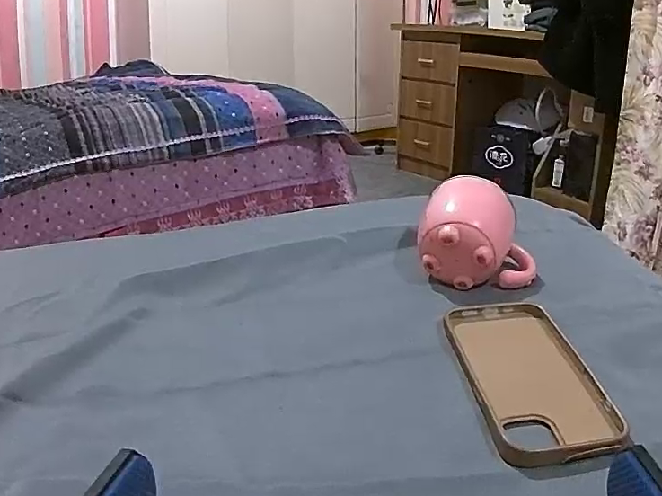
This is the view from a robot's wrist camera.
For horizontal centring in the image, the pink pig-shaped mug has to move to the left.
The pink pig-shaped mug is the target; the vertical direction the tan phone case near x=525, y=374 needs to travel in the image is up.
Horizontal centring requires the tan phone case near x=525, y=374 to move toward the left.
